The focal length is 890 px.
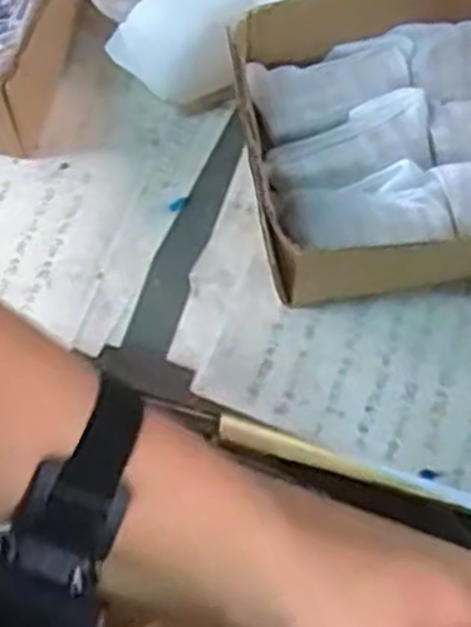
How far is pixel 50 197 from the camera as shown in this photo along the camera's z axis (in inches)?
21.47

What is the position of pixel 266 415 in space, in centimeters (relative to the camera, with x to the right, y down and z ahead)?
(1.7, 5.5, 51.3)

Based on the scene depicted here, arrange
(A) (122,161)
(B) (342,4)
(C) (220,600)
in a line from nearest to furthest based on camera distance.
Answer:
1. (C) (220,600)
2. (B) (342,4)
3. (A) (122,161)

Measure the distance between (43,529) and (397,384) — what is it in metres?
0.237

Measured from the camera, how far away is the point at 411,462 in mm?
504

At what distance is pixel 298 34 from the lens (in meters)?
0.509

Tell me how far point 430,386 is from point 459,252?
3.51 inches

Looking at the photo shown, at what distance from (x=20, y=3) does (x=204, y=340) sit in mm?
225

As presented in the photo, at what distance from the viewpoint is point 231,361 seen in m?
0.521

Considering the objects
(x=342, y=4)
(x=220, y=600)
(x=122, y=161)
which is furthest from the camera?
(x=122, y=161)

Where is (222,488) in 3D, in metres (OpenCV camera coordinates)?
(-0.005, 0.065, 0.352)

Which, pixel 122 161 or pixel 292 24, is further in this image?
pixel 122 161

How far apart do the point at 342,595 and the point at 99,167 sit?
0.307 m

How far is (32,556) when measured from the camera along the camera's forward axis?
0.354 meters

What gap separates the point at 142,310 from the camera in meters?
0.528

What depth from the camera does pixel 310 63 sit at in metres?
0.529

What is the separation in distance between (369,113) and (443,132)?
0.143ft

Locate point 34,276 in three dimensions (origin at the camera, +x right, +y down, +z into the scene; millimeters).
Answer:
(-122, -22, 537)

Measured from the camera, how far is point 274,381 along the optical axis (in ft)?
1.700

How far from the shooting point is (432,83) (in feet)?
1.715

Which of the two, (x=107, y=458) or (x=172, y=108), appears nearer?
(x=107, y=458)

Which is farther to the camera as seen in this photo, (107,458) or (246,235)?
(246,235)

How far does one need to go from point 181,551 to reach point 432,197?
0.257 meters
